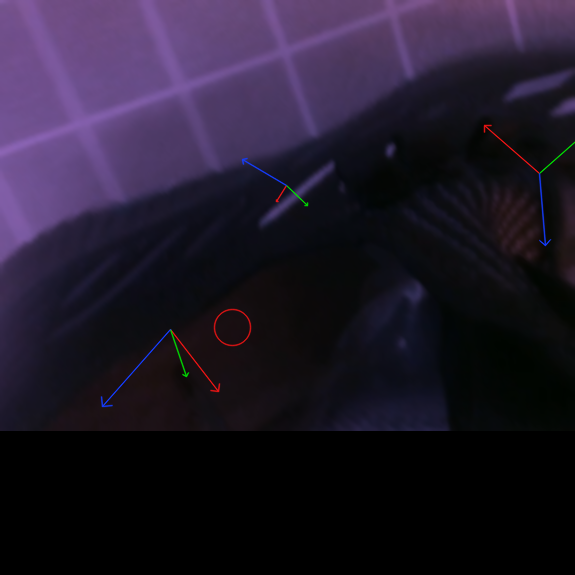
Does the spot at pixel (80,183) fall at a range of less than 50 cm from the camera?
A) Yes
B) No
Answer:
A
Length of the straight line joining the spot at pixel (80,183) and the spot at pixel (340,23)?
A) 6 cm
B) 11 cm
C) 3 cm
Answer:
B
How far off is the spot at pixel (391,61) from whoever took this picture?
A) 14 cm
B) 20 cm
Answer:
B
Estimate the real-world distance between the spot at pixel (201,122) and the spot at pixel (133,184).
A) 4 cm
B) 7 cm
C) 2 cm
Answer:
A
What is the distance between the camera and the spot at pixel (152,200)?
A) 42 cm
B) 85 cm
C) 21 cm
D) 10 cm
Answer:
C
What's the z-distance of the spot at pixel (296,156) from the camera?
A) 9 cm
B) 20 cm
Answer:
B
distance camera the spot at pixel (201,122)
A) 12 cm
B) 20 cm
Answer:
B
